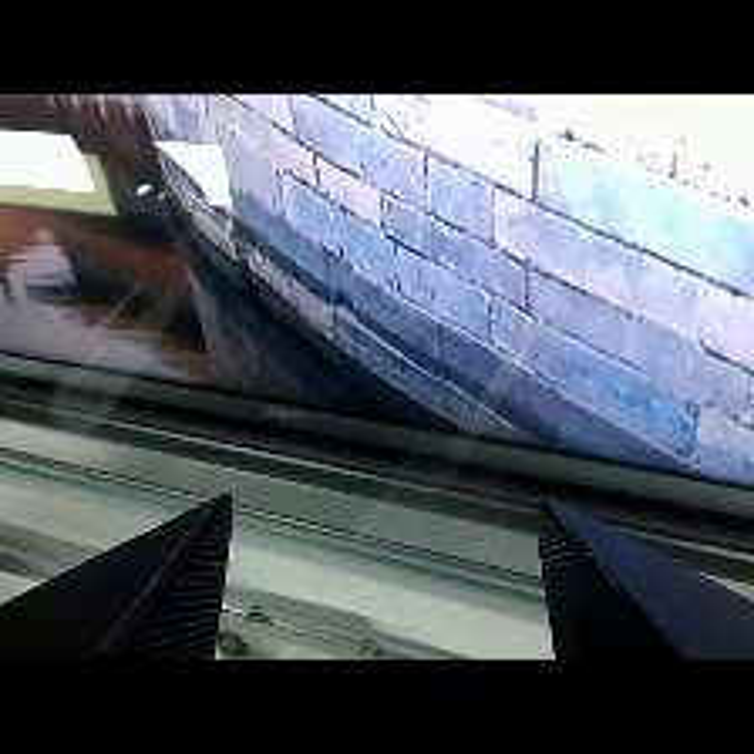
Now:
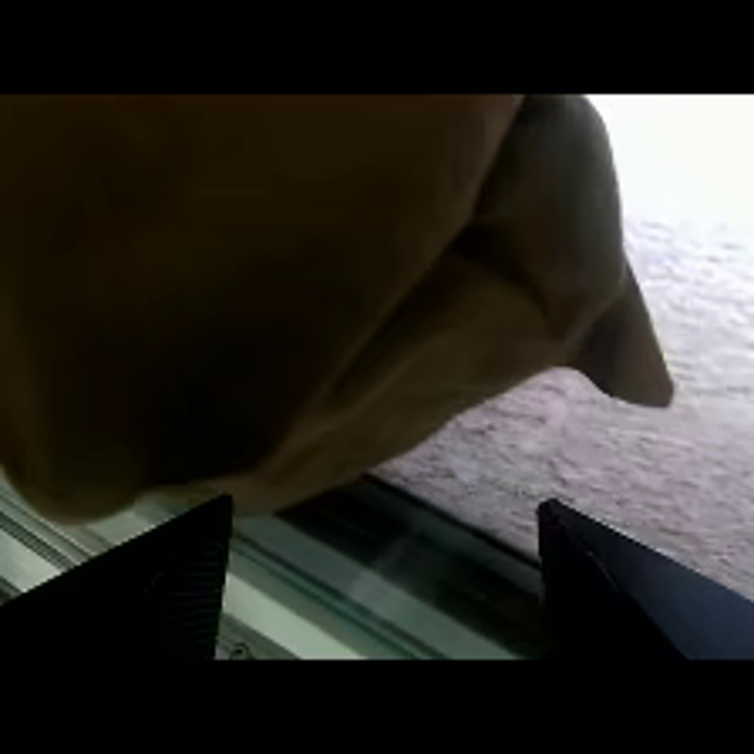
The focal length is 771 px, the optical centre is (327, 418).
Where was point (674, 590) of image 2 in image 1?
on the gripper
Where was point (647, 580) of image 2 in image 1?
on the gripper
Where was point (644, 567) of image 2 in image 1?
on the gripper
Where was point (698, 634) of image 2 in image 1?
on the gripper
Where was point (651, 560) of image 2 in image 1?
on the gripper
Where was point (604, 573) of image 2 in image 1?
on the gripper
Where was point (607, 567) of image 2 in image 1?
on the gripper
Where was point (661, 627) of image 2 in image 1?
on the gripper
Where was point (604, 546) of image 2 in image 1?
on the gripper
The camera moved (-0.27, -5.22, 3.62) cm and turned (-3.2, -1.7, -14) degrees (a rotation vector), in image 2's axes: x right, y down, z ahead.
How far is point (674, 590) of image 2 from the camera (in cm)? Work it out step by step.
In image 1: it moves with the camera, so can't triangulate
Depth ~ 12.4 cm
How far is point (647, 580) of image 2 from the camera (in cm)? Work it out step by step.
In image 1: it moves with the camera, so can't triangulate
Depth ~ 13.0 cm
